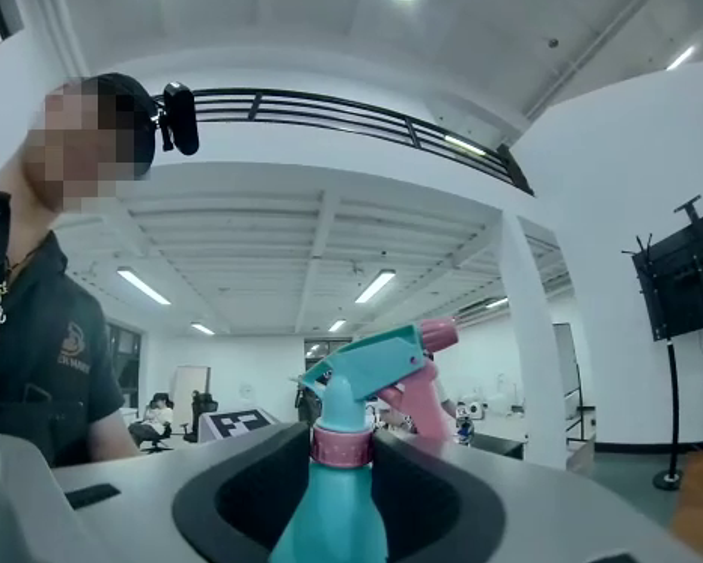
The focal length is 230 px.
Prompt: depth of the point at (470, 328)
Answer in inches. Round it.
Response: 204 inches

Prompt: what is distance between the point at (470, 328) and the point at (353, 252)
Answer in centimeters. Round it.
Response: 411 centimeters

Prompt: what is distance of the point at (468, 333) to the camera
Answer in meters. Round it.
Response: 5.21 meters

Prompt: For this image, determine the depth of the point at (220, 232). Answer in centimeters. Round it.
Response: 206 centimeters

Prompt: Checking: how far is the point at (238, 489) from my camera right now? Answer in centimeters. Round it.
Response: 4 centimeters

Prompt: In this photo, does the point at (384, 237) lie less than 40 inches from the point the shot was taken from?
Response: no

